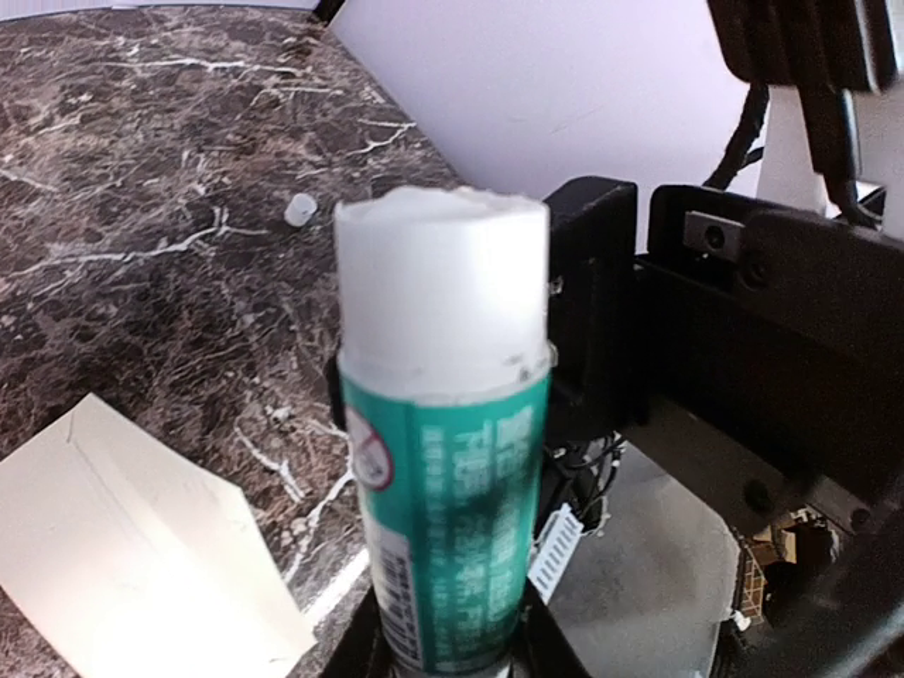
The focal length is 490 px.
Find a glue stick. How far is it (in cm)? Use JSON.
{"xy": [444, 356], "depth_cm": 4.3}
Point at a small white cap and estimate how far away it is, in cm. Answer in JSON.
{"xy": [302, 205], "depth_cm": 43.2}
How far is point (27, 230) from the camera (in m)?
0.27
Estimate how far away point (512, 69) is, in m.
0.64
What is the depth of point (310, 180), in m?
0.48
